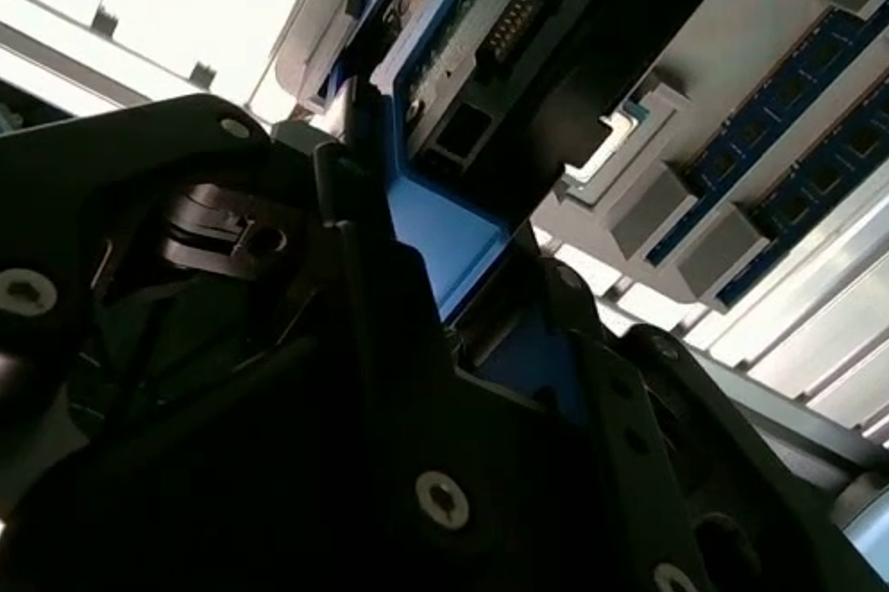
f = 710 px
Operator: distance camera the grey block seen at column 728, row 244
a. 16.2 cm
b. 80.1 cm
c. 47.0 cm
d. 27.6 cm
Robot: d. 27.6 cm
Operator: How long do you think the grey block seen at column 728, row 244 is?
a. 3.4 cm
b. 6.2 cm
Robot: a. 3.4 cm
